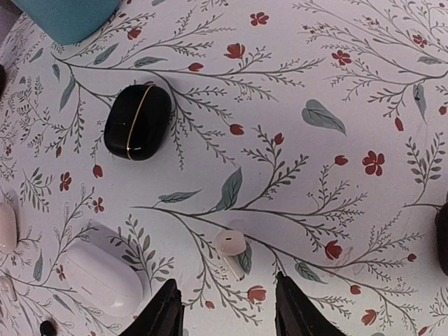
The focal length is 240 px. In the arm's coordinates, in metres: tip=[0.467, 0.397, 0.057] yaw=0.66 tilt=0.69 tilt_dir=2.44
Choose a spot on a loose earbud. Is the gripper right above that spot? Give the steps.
Loose earbud: pixel (231, 249)
Going straight down, the gripper lands at: (240, 269)
Error right in the picture ≈ -0.005 m
Error up in the picture ≈ 0.013 m
Picture right, in the arm's axes = (cos(yaw), sin(yaw)) = (cos(0.66), sin(0.66)) = (0.790, 0.613)
Picture up, in the arm's axes = (-sin(yaw), cos(yaw)) = (-0.613, 0.790)
Move = error right * picture right + error up * picture up = -0.005 * (0.790, 0.613) + 0.013 * (-0.613, 0.790) = (-0.012, 0.007) m
Target = tip + move = (0.467, 0.397) + (-0.012, 0.007) = (0.455, 0.404) m
Distance to move = sqrt((-0.012)^2 + 0.007^2) = 0.014 m
Lined up (within 0.02 m)? 0.014 < 0.02, so yes
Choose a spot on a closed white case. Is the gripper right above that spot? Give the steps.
Closed white case: pixel (105, 276)
Going straight down, the gripper lands at: (240, 269)
Error right in the picture ≈ -0.082 m
Error up in the picture ≈ -0.007 m
Picture right, in the arm's axes = (cos(yaw), sin(yaw)) = (cos(0.66), sin(0.66)) = (0.790, 0.613)
Picture up, in the arm's axes = (-sin(yaw), cos(yaw)) = (-0.613, 0.790)
Move = error right * picture right + error up * picture up = -0.082 * (0.790, 0.613) + (-0.007) * (-0.613, 0.790) = (-0.060, -0.056) m
Target = tip + move = (0.467, 0.397) + (-0.060, -0.056) = (0.407, 0.341) m
Distance to move = sqrt((-0.060)^2 + (-0.056)^2) = 0.082 m
Lined up (within 0.02 m)? 0.082 >= 0.02, so no
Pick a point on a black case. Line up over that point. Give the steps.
Black case: pixel (138, 122)
Going straight down, the gripper lands at: (240, 269)
Error right in the picture ≈ -0.058 m
Error up in the picture ≈ 0.090 m
Picture right, in the arm's axes = (cos(yaw), sin(yaw)) = (cos(0.66), sin(0.66)) = (0.790, 0.613)
Picture up, in the arm's axes = (-sin(yaw), cos(yaw)) = (-0.613, 0.790)
Move = error right * picture right + error up * picture up = -0.058 * (0.790, 0.613) + 0.090 * (-0.613, 0.790) = (-0.101, 0.036) m
Target = tip + move = (0.467, 0.397) + (-0.101, 0.036) = (0.366, 0.433) m
Distance to move = sqrt((-0.101)^2 + 0.036^2) = 0.107 m
Lined up before the move (within 0.02 m)? 0.107 >= 0.02, so no
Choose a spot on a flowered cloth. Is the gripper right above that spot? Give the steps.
Flowered cloth: pixel (336, 84)
Going straight down, the gripper lands at: (240, 269)
Error right in the picture ≈ 0.072 m
Error up in the picture ≈ 0.116 m
Picture right, in the arm's axes = (cos(yaw), sin(yaw)) = (cos(0.66), sin(0.66)) = (0.790, 0.613)
Picture up, in the arm's axes = (-sin(yaw), cos(yaw)) = (-0.613, 0.790)
Move = error right * picture right + error up * picture up = 0.072 * (0.790, 0.613) + 0.116 * (-0.613, 0.790) = (-0.014, 0.136) m
Target = tip + move = (0.467, 0.397) + (-0.014, 0.136) = (0.453, 0.533) m
Distance to move = sqrt((-0.014)^2 + 0.136^2) = 0.137 m
Lined up (within 0.02 m)? 0.137 >= 0.02, so no
